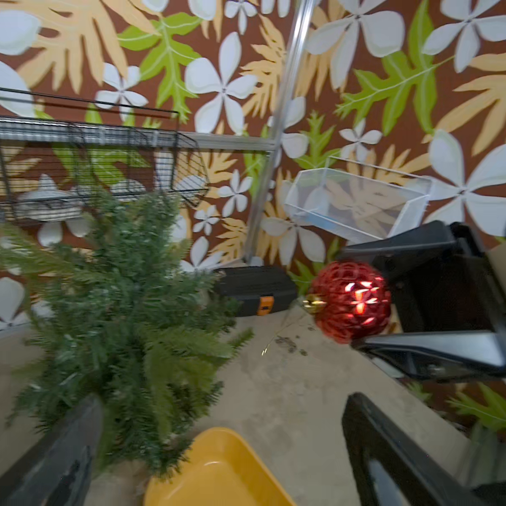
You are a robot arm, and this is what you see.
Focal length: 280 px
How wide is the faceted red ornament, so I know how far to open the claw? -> 4.3 centimetres
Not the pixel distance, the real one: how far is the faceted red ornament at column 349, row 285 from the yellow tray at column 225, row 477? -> 41.1 centimetres
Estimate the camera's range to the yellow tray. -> 44.1 centimetres
